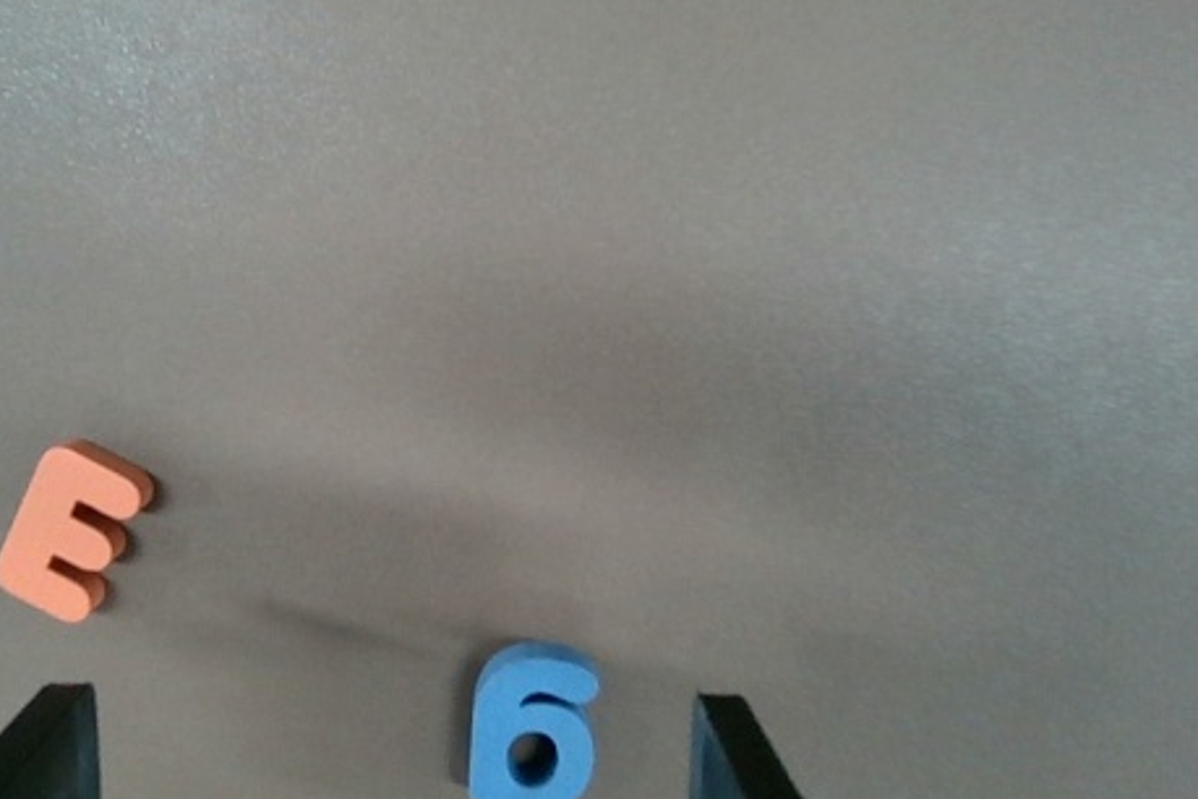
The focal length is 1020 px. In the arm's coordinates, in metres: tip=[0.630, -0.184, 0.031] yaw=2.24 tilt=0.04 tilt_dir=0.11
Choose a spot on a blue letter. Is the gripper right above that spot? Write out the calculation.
Blue letter: pixel (531, 737)
Spot straight below the gripper: (411, 651)
Error right in the image: about 0.024 m
Error up in the image: about -0.019 m
Image right, in the arm's axes = (cos(yaw), sin(yaw)) = (cos(2.24), sin(2.24)) = (-0.620, 0.784)
Image up, in the arm's axes = (-sin(yaw), cos(yaw)) = (-0.784, -0.620)
Move = error right * image right + error up * image up = 0.024 * (-0.620, 0.784) + (-0.019) * (-0.784, -0.620) = (0.000, 0.031) m
New position = tip + move = (0.630, -0.184) + (0.000, 0.031) = (0.630, -0.153) m
Length of the move = sqrt(0.000^2 + 0.031^2) = 0.031 m
Lined up (within 0.02 m)? 0.031 >= 0.02, so no
